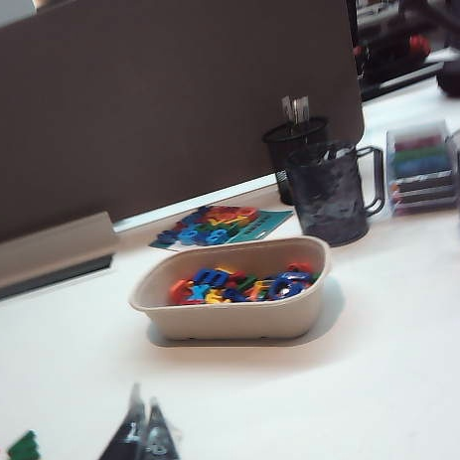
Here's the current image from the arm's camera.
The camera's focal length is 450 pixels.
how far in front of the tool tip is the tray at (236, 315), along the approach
That'd be 22.1 cm.
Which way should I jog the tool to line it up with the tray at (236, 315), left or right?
Hmm, right.
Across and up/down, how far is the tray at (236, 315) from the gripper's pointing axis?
It's 4.5 cm to the right and 16.7 cm down in the gripper's frame.
